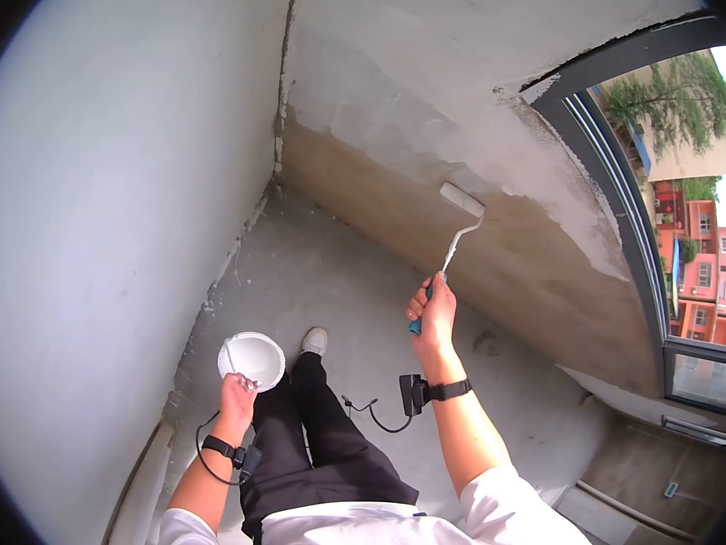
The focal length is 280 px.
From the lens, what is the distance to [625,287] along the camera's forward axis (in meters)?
0.403

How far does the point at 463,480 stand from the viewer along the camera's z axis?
1.040 ft

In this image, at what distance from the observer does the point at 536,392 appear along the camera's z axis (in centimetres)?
150.7

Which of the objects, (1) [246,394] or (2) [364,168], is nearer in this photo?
(1) [246,394]

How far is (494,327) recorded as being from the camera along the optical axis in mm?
1555

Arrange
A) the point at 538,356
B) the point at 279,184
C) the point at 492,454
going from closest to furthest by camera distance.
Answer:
the point at 492,454 → the point at 279,184 → the point at 538,356

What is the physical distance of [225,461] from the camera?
346 mm

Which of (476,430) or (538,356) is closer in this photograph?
(476,430)

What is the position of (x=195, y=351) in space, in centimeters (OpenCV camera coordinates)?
(-69.8, 32.8, 97.6)

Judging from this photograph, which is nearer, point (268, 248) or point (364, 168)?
point (364, 168)

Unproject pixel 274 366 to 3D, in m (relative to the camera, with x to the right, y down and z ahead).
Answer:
(-0.250, 0.263, 0.730)

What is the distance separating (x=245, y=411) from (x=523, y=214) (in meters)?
0.657

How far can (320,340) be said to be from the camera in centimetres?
113.7

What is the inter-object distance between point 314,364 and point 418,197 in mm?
813

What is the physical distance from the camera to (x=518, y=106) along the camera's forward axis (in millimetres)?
257

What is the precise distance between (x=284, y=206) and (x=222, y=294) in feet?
1.451

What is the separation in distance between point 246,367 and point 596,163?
85.2 centimetres

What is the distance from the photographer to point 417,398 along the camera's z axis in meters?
0.398

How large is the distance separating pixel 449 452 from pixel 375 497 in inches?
9.07

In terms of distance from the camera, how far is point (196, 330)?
3.262 ft

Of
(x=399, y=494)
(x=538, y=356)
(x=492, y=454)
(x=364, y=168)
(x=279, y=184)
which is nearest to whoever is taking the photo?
(x=492, y=454)

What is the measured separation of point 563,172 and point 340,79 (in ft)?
1.216

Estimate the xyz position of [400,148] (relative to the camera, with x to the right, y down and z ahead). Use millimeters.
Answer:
(69, -234, 490)
